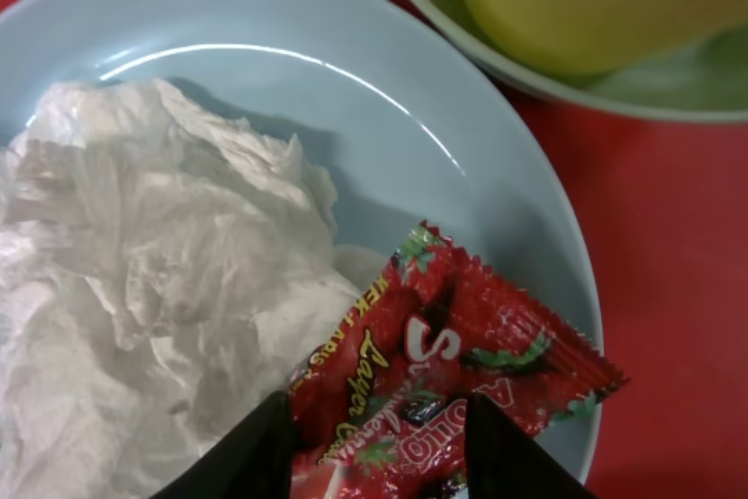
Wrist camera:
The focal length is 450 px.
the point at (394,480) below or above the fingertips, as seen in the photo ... below
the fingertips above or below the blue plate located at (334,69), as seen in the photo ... below
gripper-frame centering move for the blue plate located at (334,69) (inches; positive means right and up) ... -0.4, 2.6
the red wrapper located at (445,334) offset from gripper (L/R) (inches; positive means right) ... 0.5
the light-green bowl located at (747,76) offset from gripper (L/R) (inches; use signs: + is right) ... 3.1
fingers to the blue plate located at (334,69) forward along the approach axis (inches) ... 1.7
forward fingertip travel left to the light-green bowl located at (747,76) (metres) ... 0.032
